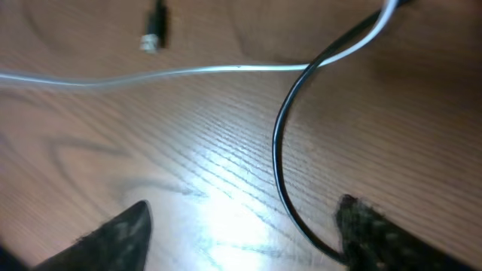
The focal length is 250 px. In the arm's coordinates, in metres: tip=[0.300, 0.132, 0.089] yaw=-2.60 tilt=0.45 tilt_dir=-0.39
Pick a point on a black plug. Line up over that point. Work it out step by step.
Black plug: at (153, 41)
Where the gripper would land: (274, 171)
Error right in the image ≈ -0.103 m
Error up in the image ≈ 0.105 m
Image right, in the arm's axes = (cos(yaw), sin(yaw)) = (cos(-2.60), sin(-2.60)) = (-0.857, -0.516)
Image up, in the arm's axes = (-sin(yaw), cos(yaw)) = (0.516, -0.857)
Move = error right × image right + error up × image up = -0.103 × (-0.857, -0.516) + 0.105 × (0.516, -0.857) = (0.142, -0.037) m
New position = tip + move = (0.300, 0.132) + (0.142, -0.037) = (0.442, 0.095) m
Distance to move = √(0.142² + (-0.037)²) = 0.147 m
Lined up before moving (within 0.02 m)? 0.147 ≥ 0.02, so no
